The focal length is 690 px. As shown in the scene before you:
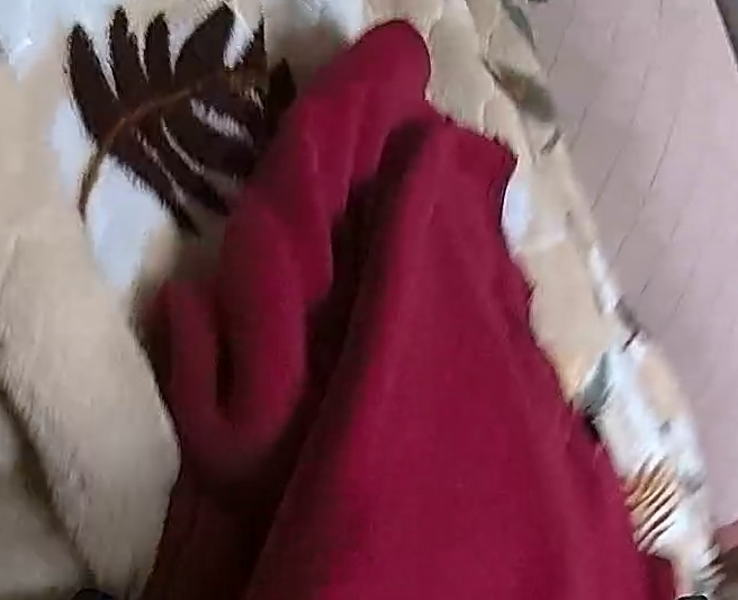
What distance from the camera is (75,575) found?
0.316 feet

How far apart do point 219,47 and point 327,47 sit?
2.18 inches

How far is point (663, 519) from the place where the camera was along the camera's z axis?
0.524m

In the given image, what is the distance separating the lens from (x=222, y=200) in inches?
6.32

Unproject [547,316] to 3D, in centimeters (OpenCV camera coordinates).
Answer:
(9.7, 0.8, 37.3)

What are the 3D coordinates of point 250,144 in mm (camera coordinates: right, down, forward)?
(-31, -41, 176)

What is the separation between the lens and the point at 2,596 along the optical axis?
3.31 inches

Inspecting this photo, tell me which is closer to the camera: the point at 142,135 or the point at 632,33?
the point at 142,135

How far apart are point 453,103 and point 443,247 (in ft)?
0.512

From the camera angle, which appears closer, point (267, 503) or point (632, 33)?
point (267, 503)

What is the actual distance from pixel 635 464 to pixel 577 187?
0.671ft

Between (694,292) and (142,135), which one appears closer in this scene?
(142,135)

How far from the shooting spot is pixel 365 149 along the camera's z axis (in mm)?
188

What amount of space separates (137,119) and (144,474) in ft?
0.252

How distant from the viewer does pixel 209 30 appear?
0.554ft

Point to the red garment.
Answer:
(402,495)

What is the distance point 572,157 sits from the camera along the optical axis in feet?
1.560

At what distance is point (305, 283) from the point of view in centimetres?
14.9
